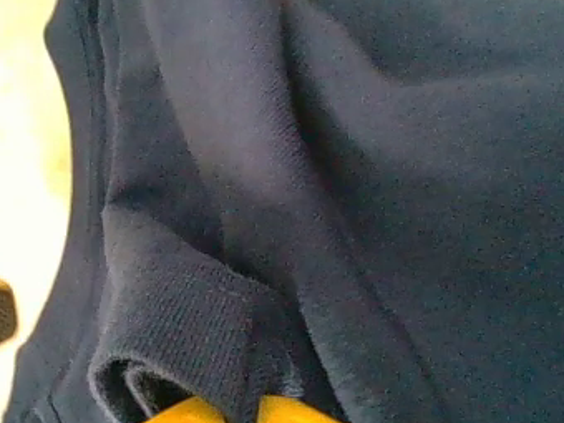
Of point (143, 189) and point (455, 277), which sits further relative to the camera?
point (143, 189)

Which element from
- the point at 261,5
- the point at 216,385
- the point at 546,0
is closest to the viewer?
the point at 216,385

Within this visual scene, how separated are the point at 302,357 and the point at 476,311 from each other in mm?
31

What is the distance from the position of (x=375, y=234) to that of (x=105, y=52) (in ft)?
0.420

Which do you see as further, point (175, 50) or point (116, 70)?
point (116, 70)

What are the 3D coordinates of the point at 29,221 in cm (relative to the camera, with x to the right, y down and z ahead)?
(-11.3, 0.5, 28.6)

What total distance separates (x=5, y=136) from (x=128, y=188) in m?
0.161

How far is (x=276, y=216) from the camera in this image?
13.2 centimetres

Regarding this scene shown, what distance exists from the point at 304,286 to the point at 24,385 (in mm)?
190

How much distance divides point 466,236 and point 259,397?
0.047m

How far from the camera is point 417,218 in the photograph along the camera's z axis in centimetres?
12.1

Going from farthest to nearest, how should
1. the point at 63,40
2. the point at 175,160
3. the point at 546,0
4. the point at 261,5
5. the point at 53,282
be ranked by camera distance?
the point at 53,282, the point at 63,40, the point at 175,160, the point at 261,5, the point at 546,0

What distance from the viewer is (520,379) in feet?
0.357

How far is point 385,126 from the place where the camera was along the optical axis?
0.403 ft

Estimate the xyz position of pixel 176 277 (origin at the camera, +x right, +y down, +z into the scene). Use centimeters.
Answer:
(-1.8, 1.1, 11.0)

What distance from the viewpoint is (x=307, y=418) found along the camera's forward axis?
0.084 m

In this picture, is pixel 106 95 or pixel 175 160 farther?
pixel 106 95

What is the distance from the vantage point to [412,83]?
0.401 feet

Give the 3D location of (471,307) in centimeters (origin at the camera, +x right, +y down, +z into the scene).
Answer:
(3.2, 1.6, 11.5)

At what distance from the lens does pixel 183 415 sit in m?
0.084

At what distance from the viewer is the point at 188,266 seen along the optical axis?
114 millimetres

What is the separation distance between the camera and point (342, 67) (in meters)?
0.129

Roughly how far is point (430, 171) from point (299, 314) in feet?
0.117
